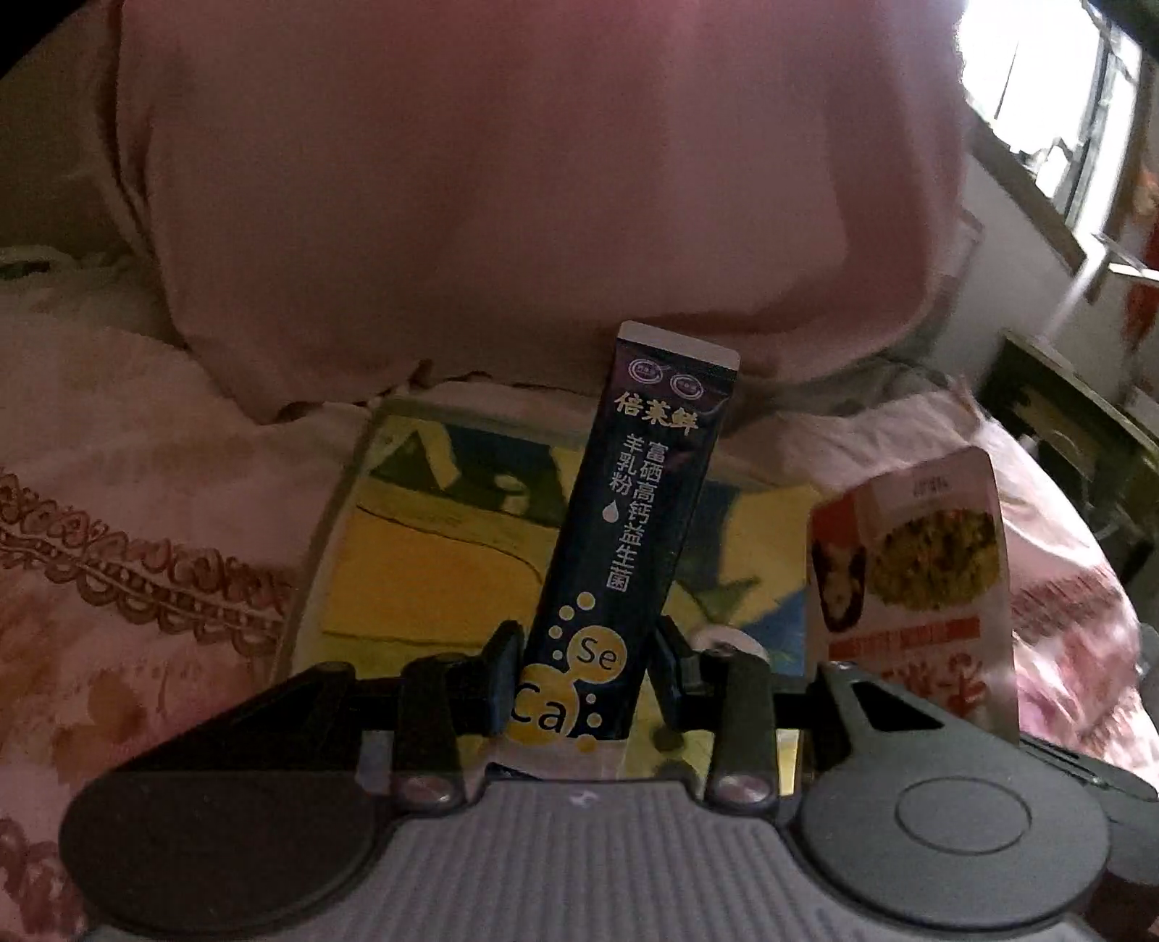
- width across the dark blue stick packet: 3.5 centimeters
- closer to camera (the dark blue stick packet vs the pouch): the dark blue stick packet
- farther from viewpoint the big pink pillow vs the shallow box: the big pink pillow
